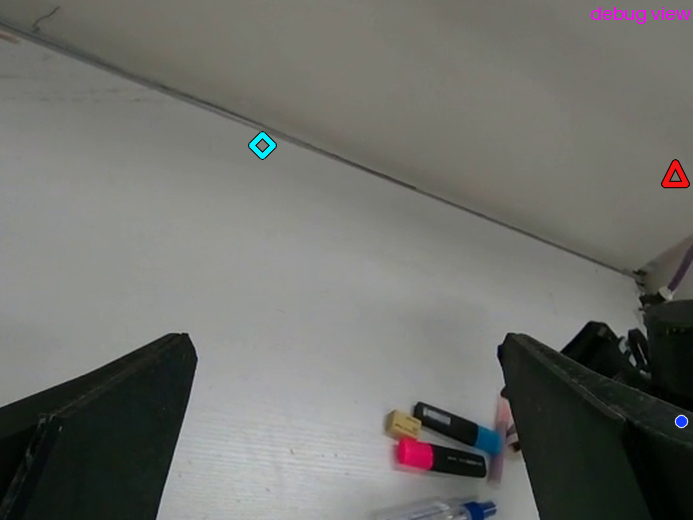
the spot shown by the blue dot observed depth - 3.1 inches
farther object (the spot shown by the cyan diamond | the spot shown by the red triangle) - The spot shown by the red triangle
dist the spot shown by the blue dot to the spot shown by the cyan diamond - 25.5 inches
